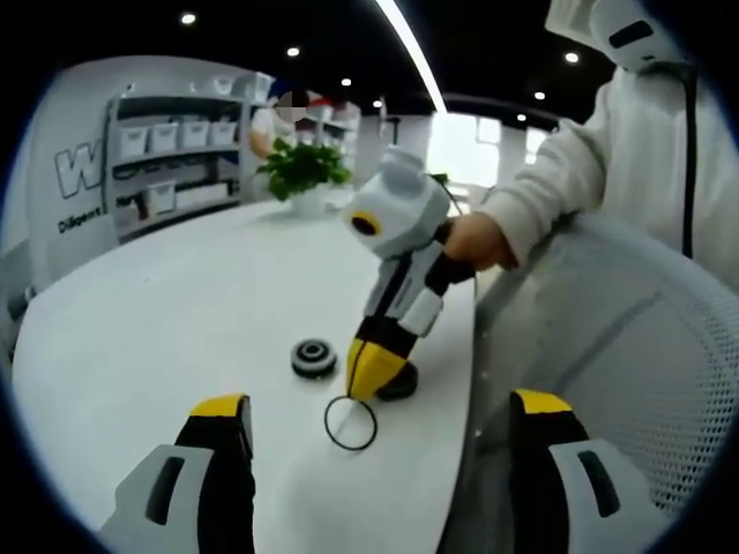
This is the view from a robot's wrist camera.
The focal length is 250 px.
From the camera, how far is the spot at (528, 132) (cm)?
Somewhere near 360.2 centimeters.

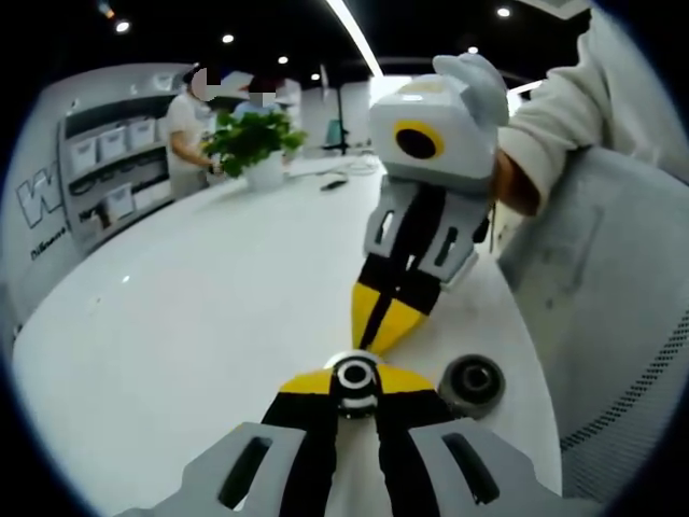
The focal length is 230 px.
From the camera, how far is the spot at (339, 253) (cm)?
Somewhere near 29.1 centimeters.

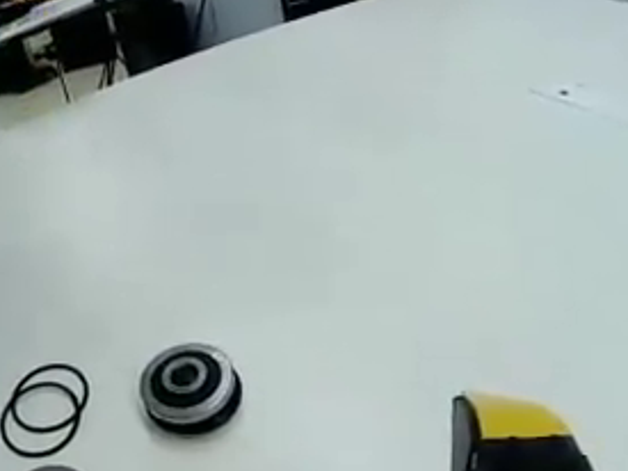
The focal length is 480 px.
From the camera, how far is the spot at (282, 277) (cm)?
Somewhere near 27.5 centimeters.

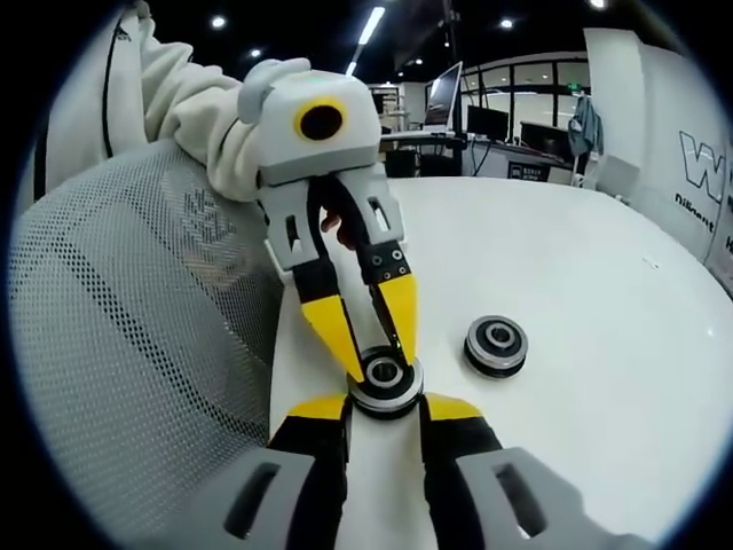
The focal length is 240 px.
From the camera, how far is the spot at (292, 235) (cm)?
Somewhere near 13.6 centimeters.

